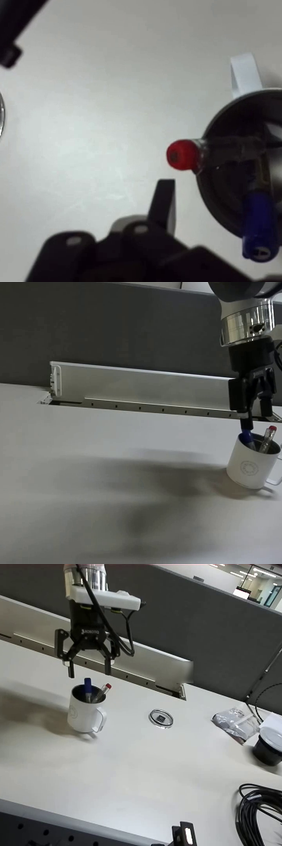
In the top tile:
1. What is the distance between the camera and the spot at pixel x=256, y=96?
Its depth is about 20.8 cm.
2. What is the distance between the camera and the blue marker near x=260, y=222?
Its depth is about 18.0 cm.
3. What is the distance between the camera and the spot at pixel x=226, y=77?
Its depth is about 29.2 cm.
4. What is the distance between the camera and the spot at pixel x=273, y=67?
Its depth is about 28.4 cm.
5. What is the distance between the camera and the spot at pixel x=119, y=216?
Its depth is about 30.4 cm.
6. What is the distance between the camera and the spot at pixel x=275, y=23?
Its depth is about 28.7 cm.
